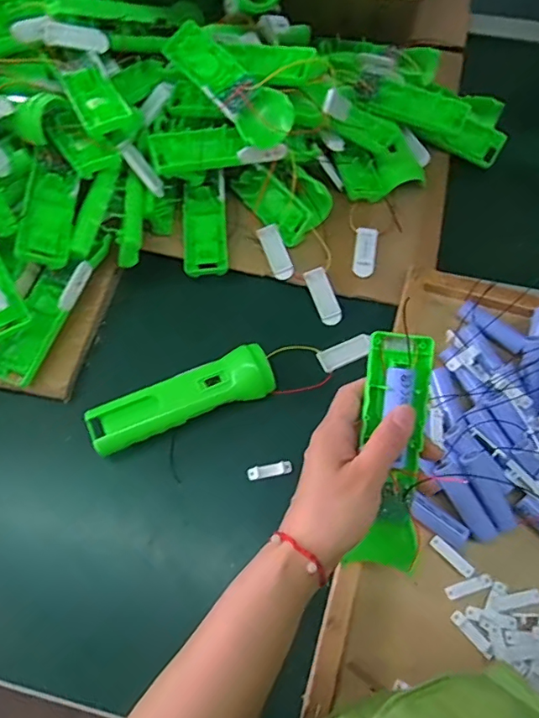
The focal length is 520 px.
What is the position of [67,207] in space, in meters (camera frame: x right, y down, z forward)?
(-0.192, -0.144, 0.497)

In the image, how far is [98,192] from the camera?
495mm

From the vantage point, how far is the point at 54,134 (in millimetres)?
504

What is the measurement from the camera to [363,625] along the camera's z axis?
40.3 cm

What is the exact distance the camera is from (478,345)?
0.484 metres

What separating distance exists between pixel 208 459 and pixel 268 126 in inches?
12.63

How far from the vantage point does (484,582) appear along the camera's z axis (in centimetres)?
41.3

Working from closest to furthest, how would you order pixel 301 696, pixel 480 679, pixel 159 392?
pixel 480 679 < pixel 301 696 < pixel 159 392

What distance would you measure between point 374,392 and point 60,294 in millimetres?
307

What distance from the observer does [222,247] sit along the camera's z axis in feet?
1.727

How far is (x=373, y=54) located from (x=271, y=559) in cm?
57.7

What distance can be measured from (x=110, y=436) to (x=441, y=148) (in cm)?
48.4

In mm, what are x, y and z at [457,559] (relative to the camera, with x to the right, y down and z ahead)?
(150, 160, 417)

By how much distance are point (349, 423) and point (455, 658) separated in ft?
0.681

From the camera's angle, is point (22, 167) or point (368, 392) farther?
point (22, 167)

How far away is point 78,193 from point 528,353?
43.6 centimetres

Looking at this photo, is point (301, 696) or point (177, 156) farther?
point (177, 156)

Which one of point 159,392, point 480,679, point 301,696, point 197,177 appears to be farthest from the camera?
point 197,177

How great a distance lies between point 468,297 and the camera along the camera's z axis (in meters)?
0.511

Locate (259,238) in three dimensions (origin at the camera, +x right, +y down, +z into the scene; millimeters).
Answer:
(-11, -124, 538)

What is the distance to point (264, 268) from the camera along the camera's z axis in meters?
0.535

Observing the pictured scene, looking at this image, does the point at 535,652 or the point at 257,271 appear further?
the point at 257,271

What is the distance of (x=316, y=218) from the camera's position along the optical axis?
1.747 feet
